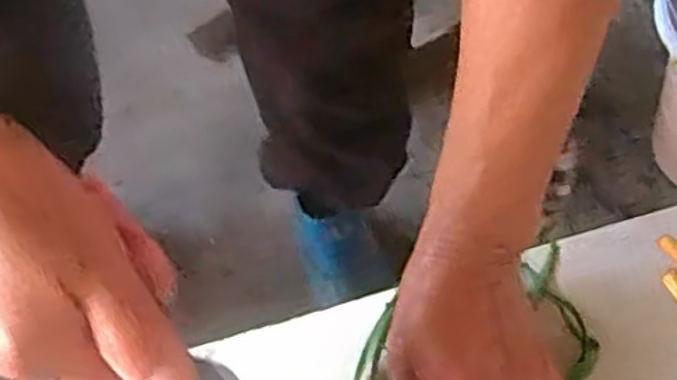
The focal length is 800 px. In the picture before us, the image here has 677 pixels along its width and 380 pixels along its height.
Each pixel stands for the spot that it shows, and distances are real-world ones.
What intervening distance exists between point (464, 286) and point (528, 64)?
102 millimetres

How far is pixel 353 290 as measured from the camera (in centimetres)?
83.8

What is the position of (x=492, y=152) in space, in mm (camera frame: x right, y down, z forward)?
(67, -17, 347)

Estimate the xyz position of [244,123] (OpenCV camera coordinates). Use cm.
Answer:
(-10.9, -8.1, 108.9)

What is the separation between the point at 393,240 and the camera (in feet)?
2.89

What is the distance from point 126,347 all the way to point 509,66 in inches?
7.00

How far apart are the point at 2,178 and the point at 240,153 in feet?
2.62

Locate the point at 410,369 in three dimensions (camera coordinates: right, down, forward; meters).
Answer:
(0.032, 0.080, 0.356)

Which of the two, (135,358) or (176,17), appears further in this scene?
(176,17)

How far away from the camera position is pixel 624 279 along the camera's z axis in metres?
0.41

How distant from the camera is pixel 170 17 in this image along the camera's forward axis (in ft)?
3.64

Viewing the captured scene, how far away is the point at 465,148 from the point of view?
0.36m

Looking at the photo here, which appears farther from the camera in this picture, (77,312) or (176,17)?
(176,17)

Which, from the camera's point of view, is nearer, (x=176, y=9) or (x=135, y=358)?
(x=135, y=358)

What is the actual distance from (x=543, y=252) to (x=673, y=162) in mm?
522

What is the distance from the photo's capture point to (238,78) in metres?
1.09

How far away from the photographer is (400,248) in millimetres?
877

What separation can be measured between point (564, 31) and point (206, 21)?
2.680ft

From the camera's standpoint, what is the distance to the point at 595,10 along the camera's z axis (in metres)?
0.32

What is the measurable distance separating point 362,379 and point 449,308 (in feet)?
0.25

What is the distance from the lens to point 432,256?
368mm
